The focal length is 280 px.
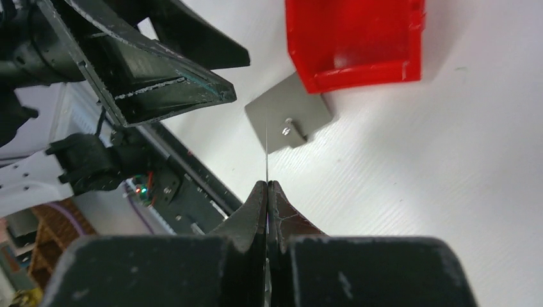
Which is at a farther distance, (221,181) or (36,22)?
(221,181)

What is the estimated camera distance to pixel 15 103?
0.770 ft

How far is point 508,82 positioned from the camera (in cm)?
26.1

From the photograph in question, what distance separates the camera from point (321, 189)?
0.369 metres

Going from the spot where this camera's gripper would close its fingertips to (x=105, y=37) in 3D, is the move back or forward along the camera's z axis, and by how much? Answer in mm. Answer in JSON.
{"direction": "forward", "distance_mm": 21}

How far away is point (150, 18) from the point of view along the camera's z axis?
0.754 feet

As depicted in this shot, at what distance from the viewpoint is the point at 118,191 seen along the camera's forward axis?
1.920ft

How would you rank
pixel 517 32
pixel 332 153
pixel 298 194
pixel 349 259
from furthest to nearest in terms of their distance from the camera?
pixel 298 194, pixel 332 153, pixel 517 32, pixel 349 259

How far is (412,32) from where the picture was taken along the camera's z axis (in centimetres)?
23.0

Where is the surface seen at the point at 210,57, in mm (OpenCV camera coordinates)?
(-53, -86, 244)

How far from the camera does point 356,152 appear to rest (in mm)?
339

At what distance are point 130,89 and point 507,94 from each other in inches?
13.07

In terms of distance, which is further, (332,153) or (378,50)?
(332,153)

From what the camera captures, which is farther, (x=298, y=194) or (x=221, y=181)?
(x=221, y=181)

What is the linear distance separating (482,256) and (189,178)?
41.6cm

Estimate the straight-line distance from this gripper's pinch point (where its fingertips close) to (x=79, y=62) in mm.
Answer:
136

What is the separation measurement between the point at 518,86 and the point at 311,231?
29.7cm

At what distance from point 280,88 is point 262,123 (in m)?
0.052

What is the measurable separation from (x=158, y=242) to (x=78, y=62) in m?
0.181

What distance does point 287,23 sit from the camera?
0.277 meters

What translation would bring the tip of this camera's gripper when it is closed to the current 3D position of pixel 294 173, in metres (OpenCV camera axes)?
(0.036, 0.010, 0.235)

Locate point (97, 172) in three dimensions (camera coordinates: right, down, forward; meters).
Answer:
(-0.254, 0.026, 0.406)

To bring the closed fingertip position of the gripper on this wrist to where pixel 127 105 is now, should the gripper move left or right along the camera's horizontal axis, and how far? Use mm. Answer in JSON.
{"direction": "left", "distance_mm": 98}

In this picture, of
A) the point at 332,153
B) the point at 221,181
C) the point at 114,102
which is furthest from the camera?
the point at 221,181

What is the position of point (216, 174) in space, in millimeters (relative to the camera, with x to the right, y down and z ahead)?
(-88, 32, 454)

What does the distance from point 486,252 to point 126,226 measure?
24.35 inches

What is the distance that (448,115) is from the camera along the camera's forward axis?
0.288 m
